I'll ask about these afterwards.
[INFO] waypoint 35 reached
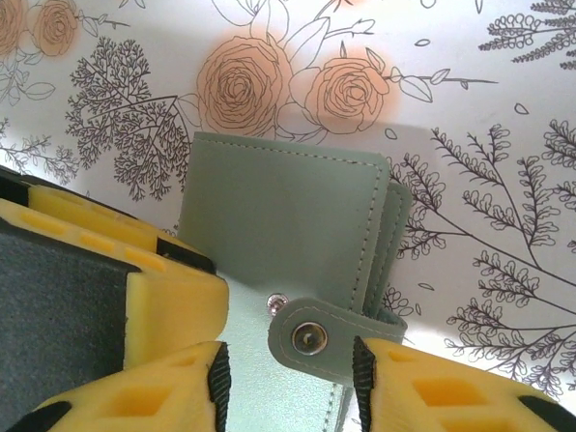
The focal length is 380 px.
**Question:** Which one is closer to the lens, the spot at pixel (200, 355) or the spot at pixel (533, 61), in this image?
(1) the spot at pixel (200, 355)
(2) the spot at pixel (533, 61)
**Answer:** 1

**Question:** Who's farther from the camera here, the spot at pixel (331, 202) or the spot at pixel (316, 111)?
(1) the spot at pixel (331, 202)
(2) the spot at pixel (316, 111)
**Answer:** 2

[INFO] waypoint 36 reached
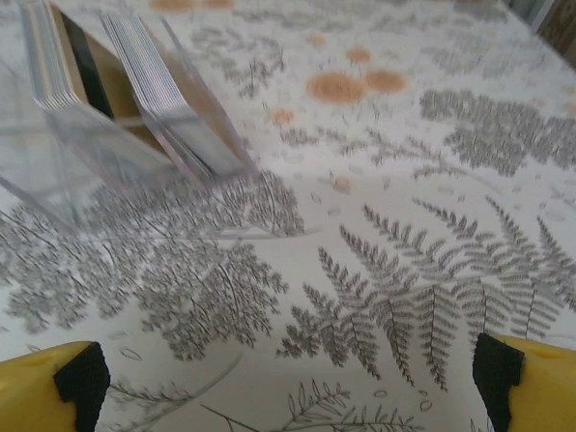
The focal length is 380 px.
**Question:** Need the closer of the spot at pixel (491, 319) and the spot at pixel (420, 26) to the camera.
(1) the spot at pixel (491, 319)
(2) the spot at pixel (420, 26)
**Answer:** 1

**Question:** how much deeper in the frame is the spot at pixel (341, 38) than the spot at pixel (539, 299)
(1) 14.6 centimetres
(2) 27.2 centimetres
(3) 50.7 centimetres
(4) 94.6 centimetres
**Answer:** 1

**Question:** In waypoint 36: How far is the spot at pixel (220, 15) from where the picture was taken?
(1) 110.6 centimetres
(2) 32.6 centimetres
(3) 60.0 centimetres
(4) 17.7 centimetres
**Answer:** 2

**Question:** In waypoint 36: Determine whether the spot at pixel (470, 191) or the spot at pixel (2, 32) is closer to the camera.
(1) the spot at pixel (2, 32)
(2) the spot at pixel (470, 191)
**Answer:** 2

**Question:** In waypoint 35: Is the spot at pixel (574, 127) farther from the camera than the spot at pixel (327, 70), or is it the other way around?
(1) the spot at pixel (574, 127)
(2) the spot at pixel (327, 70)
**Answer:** 2

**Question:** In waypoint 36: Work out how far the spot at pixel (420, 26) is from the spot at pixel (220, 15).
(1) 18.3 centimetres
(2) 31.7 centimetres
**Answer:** 1

